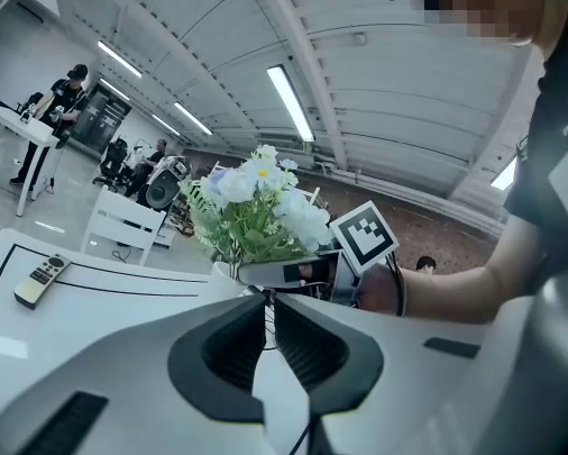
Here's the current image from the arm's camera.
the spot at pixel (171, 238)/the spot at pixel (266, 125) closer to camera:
the spot at pixel (171, 238)
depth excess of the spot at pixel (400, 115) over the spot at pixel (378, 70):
0.4 m
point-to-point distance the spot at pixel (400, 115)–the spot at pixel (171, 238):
3.5 m
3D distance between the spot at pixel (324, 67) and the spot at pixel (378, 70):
0.6 m
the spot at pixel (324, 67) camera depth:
1.4 m
